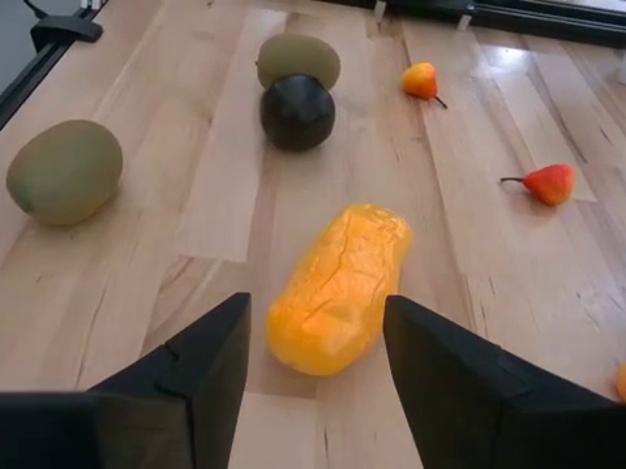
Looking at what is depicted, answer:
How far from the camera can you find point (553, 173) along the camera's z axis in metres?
0.33

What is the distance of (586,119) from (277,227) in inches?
14.01

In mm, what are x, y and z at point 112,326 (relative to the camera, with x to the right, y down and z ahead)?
(-107, 49, 219)

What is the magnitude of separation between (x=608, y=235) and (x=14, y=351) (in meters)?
0.40

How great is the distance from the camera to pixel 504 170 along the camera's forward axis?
0.36 meters

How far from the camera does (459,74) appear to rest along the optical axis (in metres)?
0.46

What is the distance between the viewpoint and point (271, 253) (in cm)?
26.8

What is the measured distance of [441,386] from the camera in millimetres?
77

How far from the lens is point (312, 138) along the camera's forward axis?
0.32 m

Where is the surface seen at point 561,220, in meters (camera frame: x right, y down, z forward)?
(0.189, -0.010, 0.334)

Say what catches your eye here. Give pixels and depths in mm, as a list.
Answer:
- elongated yellow-orange fruit (335, 287): 197 mm

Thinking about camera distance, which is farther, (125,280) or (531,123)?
(531,123)

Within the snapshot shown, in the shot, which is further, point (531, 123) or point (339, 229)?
point (531, 123)

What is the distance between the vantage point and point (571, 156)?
15.50 inches

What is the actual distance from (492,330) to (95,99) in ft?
1.13

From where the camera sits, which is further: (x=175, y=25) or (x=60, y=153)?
(x=175, y=25)

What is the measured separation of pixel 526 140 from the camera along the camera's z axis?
1.311ft

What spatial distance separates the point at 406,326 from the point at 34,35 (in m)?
0.46
